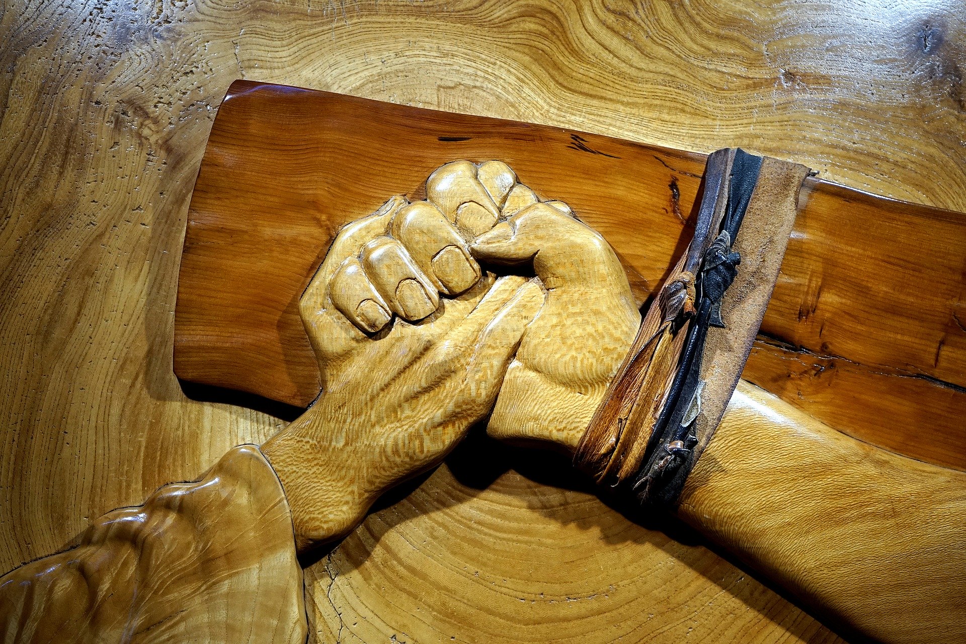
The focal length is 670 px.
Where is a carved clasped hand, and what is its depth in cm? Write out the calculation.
Location: (449, 338)
Opposite edges: (284, 483), (582, 225)
Size in pixels = sqrt((582 - 284)^2 + (483 - 225)^2) = 394 px
Real size ≈ 23.1 cm
Distance = focal length * real size / size in pixels = 670 * 23.1 / 394 = 39.3 cm
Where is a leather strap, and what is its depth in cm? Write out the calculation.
Location: (684, 328)
Opposite edges: (617, 485), (771, 160)
Size in pixels = sqrt((771 - 617)^2 + (485 - 160)^2) = 360 px
Real size ≈ 20.0 cm
Distance = focal length * real size / size in pixels = 670 * 20.0 / 360 = 37.2 cm
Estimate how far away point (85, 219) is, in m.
0.451
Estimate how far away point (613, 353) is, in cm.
38.0
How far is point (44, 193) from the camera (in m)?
0.450
